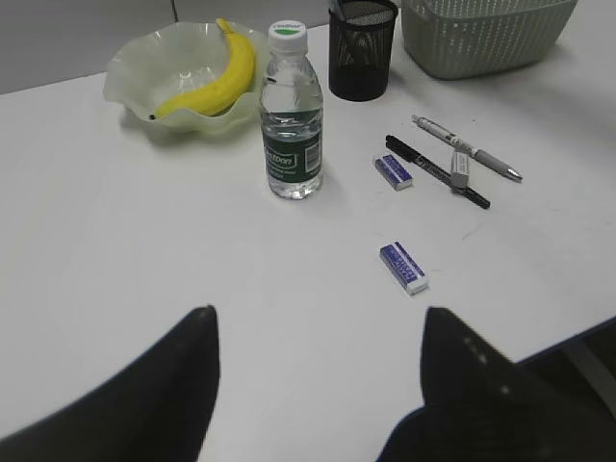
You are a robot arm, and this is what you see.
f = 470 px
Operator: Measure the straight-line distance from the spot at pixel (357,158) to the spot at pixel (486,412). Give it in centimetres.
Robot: 46.0 centimeters
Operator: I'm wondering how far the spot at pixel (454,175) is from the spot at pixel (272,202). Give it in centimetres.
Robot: 18.7 centimeters
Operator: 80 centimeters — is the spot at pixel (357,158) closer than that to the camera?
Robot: yes
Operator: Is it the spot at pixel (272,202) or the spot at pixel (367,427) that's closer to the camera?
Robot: the spot at pixel (367,427)
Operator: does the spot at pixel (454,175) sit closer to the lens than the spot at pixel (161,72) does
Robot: yes
